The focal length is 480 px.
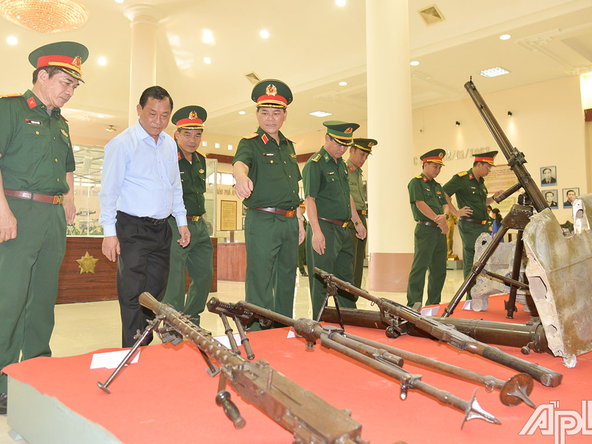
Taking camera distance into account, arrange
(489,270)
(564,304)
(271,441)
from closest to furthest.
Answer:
(271,441) → (564,304) → (489,270)

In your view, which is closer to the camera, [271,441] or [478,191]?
[271,441]

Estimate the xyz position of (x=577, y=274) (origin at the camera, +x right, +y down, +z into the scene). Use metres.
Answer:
(1.18, 0.22, 2.06)

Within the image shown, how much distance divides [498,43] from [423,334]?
8.84 metres

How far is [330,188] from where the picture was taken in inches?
150

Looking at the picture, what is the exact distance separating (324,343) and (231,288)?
6.44 metres

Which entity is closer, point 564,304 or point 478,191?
point 564,304

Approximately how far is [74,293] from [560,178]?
11.3m

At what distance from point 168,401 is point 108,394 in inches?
10.0

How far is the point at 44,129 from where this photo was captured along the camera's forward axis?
2368 millimetres

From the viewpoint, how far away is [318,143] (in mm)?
17418

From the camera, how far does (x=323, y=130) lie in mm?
17107

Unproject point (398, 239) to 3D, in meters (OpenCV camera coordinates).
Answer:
(1.42, 0.24, 6.75)

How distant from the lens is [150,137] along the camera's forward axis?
2748mm

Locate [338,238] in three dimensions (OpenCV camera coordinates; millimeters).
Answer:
(327, 129, 3765)

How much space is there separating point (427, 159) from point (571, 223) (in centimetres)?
277

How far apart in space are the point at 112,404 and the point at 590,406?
1.65 meters

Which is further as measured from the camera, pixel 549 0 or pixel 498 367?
pixel 549 0

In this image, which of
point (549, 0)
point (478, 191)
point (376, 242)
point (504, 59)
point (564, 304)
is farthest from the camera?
point (504, 59)

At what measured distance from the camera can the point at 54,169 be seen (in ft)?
7.74

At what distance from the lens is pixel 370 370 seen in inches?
84.9

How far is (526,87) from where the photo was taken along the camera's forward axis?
41.2 ft

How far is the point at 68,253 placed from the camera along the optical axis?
595 cm
